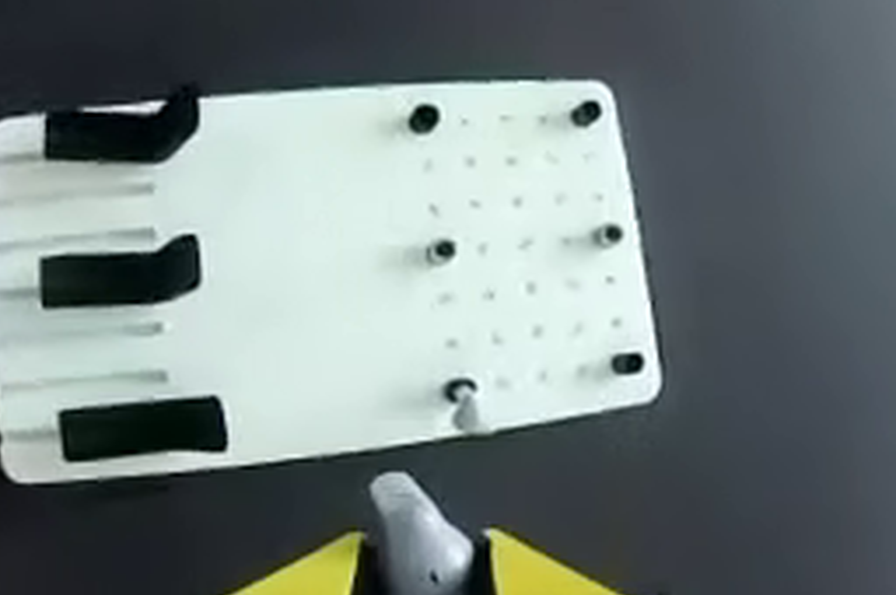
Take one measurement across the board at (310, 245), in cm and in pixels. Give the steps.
Physical span ≈ 16.1 cm
Edge pixels: (293, 87), (334, 456)
Apparent span = √((334 - 293)² + (456 - 87)²) = 371 px
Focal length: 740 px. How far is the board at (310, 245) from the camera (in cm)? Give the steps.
Depth = focal length · physical span / apparent span = 740 · 16.1 / 371 = 32.1 cm
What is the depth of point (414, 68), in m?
0.341
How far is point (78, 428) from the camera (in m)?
0.253
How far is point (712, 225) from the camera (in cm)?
36.7
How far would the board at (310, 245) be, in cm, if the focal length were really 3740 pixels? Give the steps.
Depth = focal length · physical span / apparent span = 3740 · 16.1 / 371 = 162.3 cm
